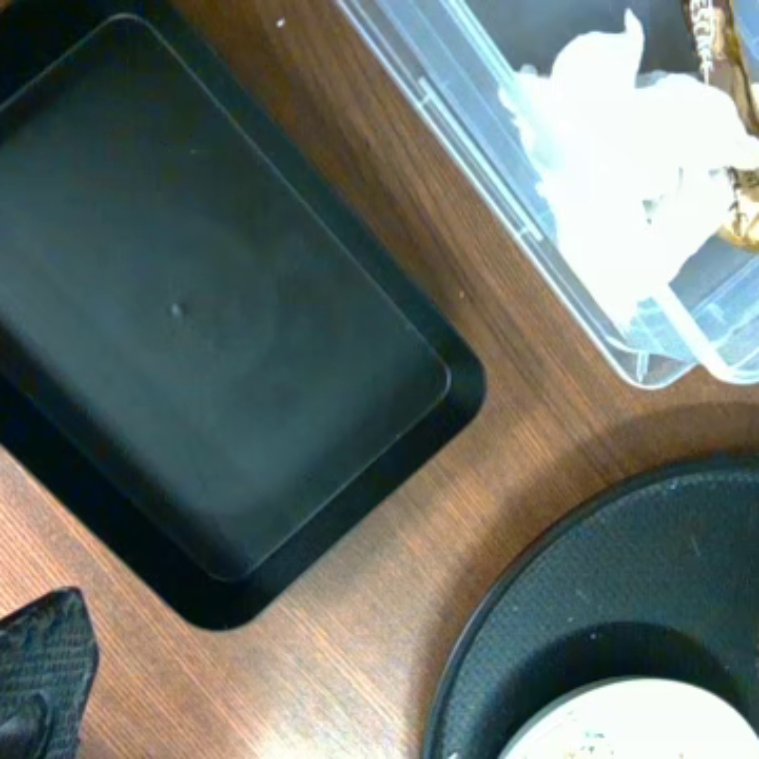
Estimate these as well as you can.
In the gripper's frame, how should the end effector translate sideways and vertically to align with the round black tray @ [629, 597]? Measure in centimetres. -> right 11.5 centimetres; down 21.6 centimetres
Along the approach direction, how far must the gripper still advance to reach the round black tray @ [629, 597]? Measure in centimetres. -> 23.2 centimetres
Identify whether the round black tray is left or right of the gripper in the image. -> right
